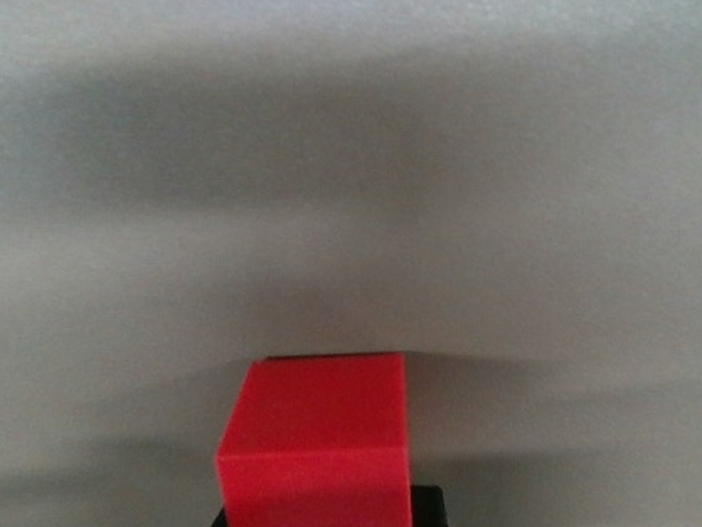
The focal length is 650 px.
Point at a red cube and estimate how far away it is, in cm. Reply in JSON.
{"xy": [312, 457], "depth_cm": 11.6}
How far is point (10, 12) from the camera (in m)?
0.12
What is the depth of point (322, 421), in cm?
12.4
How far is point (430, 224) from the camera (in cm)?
13.5
